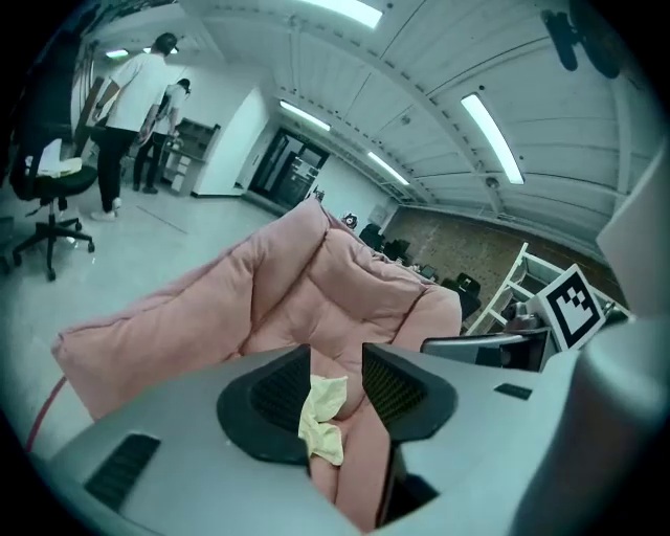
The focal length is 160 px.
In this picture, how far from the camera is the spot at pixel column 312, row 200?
Around 516 mm.
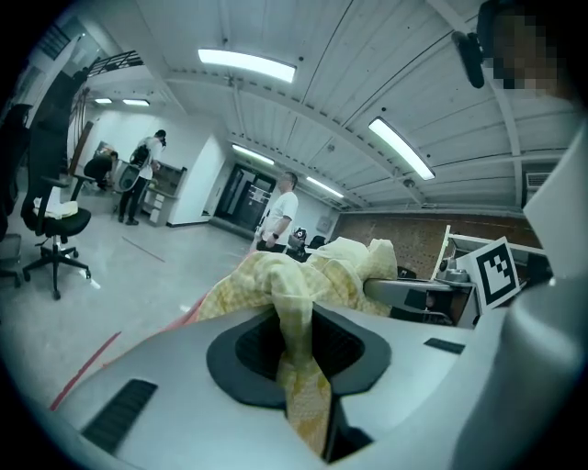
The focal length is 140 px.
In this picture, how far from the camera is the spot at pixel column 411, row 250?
Around 2490 mm.
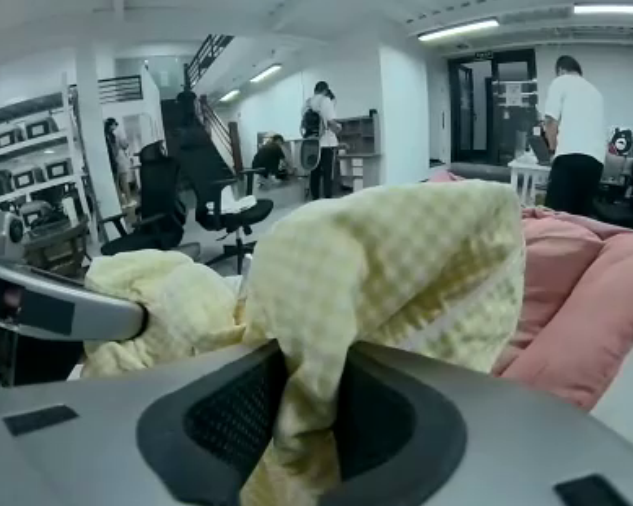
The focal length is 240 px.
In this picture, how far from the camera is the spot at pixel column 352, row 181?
Around 3686 mm.
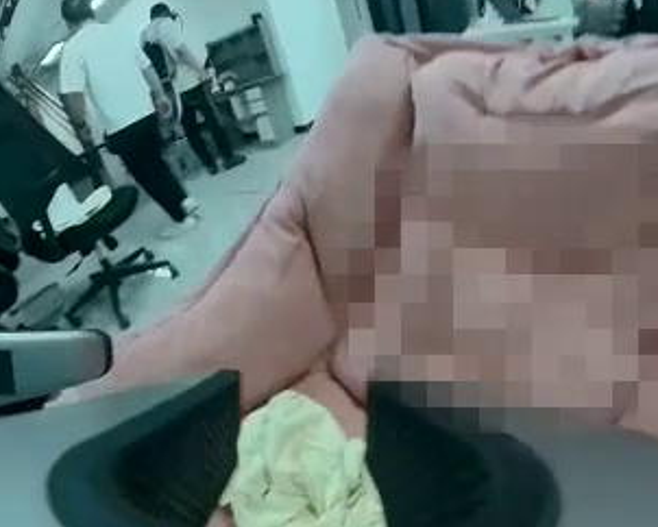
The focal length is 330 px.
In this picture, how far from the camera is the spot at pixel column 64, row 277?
Around 1995 mm.
